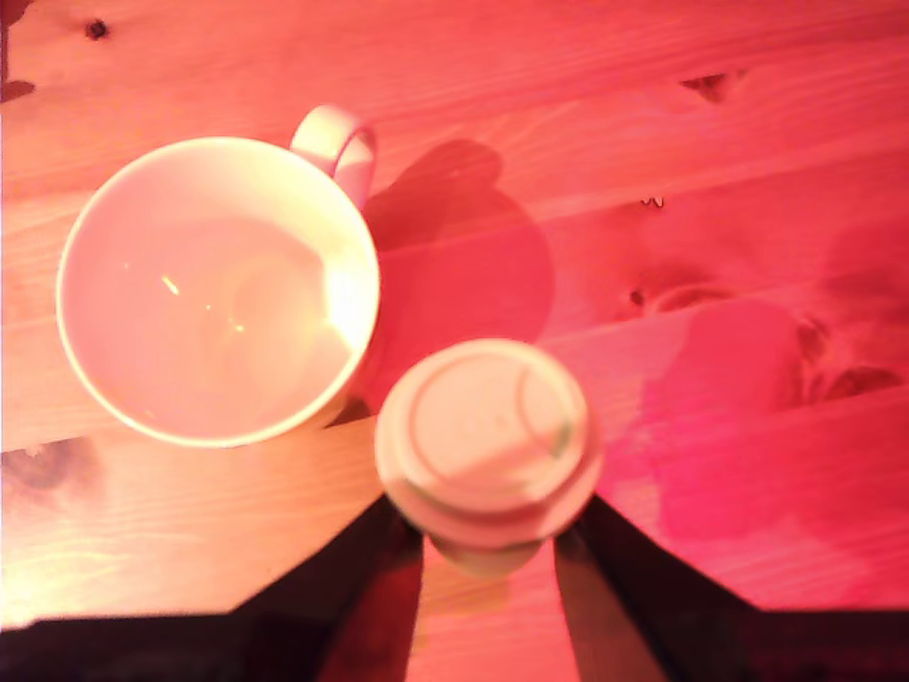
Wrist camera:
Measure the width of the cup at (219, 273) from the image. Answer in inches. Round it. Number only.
3
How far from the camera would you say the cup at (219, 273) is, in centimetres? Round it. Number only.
22
